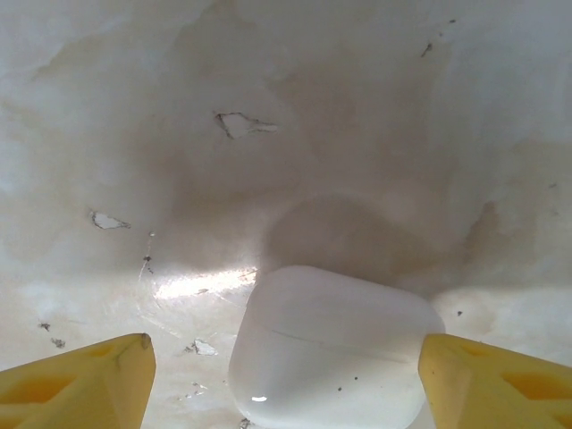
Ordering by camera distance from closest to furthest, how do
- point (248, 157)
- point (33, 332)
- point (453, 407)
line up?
point (453, 407) < point (248, 157) < point (33, 332)

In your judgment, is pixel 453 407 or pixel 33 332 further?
pixel 33 332

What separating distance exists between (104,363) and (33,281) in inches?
2.62

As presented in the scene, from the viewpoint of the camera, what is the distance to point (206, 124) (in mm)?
97

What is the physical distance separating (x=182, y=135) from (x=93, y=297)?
0.066 meters

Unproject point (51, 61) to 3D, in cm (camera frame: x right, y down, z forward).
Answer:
(-6.3, -4.2, 9.3)

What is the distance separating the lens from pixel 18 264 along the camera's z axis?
11.7 cm

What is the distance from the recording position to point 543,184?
96mm

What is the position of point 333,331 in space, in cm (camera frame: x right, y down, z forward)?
(1.3, 3.1, 9.6)

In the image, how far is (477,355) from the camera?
7.6cm

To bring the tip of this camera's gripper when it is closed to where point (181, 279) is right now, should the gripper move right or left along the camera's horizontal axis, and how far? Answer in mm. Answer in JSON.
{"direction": "left", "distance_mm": 35}

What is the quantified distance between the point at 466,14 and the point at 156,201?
96 millimetres

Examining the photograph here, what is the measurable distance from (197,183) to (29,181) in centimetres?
5.2

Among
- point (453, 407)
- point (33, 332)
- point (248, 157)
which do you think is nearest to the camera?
point (453, 407)

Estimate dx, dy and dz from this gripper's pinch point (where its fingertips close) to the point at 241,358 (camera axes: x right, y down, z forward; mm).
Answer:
(-14, 6, 9)

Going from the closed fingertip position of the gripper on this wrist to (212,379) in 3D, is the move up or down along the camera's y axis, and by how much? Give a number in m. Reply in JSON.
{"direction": "down", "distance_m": 0.024}

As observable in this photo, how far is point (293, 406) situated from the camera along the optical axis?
0.097m

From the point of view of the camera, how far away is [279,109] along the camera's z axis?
9.4 centimetres

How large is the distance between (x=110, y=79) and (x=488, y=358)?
0.115 m

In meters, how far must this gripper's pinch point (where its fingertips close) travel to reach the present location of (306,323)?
0.009

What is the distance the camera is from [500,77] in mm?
88

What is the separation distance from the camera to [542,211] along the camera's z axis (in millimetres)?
99

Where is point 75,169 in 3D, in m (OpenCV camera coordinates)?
(-0.063, -0.015, 0.104)

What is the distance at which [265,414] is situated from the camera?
0.097m

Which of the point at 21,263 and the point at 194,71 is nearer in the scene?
the point at 194,71
